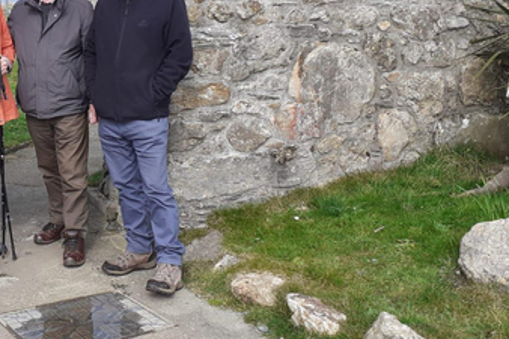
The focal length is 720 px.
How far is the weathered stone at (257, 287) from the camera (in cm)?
398.4
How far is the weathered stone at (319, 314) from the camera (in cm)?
356.8
